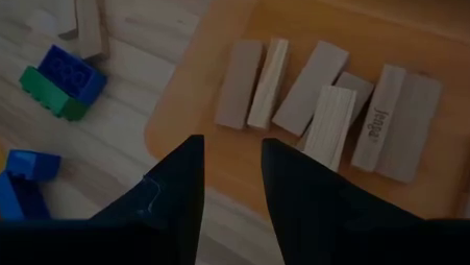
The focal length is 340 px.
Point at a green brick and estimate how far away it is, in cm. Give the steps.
Pixel: (68, 109)
Edges: (22, 75), (81, 117)
Span in the image = sqrt((81 - 22)^2 + (117 - 75)^2) = 72 px
Physical span ≈ 7.0 cm
Distance from the camera = focal length * physical span / span in the image = 340 * 7.0 / 72 = 33.1 cm
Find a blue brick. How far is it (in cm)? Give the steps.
Pixel: (66, 69)
Edges: (62, 89), (82, 60)
Span in the image = sqrt((82 - 62)^2 + (89 - 60)^2) = 35 px
Physical span ≈ 3.2 cm
Distance from the camera = focal length * physical span / span in the image = 340 * 3.2 / 35 = 31.1 cm
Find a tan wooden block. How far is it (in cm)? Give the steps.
Pixel: (237, 90)
Edges: (228, 126), (250, 39)
Span in the image = sqrt((250 - 228)^2 + (126 - 39)^2) = 90 px
Physical span ≈ 7.5 cm
Distance from the camera = focal length * physical span / span in the image = 340 * 7.5 / 90 = 28.3 cm
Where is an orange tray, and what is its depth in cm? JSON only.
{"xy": [428, 17], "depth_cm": 25.3}
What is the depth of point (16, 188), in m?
0.299
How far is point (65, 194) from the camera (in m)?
0.315
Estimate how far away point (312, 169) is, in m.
0.080
